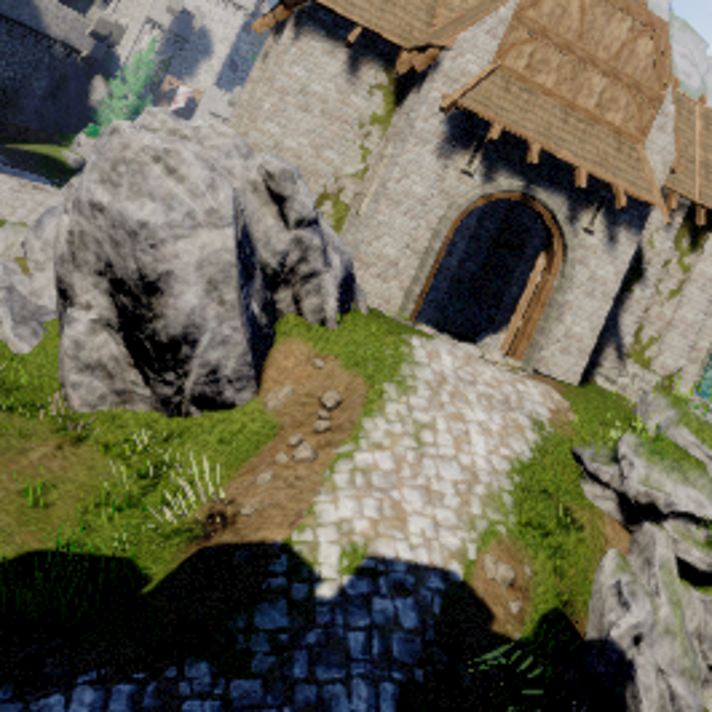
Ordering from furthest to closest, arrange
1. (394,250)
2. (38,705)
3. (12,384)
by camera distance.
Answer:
(394,250)
(12,384)
(38,705)

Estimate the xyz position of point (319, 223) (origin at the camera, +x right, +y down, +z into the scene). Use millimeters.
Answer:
(-653, -2607, 16879)

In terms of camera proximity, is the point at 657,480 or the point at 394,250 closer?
the point at 657,480

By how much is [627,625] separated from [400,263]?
29.6ft

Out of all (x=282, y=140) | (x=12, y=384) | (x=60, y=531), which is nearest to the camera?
(x=60, y=531)

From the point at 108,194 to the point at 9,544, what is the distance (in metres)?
5.48

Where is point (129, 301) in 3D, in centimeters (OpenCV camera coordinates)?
(-371, -105, 1567)

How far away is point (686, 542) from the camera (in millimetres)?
14857

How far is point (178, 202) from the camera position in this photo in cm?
1443

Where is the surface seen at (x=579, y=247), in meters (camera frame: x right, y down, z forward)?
(5.37, -2.57, 19.99)

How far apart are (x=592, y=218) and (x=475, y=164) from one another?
3.33 m

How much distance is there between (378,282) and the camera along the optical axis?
62.8 ft

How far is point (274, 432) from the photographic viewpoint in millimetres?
15335

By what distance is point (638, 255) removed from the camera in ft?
77.1

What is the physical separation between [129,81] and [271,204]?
189ft

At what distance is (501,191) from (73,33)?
59715mm

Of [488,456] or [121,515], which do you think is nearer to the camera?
[121,515]

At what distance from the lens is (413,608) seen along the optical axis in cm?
1186

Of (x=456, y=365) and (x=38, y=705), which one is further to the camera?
(x=456, y=365)

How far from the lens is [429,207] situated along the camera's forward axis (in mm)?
18952

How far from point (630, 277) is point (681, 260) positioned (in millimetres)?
1894

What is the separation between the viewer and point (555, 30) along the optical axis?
18341 millimetres

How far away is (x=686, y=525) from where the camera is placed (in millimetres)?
15147
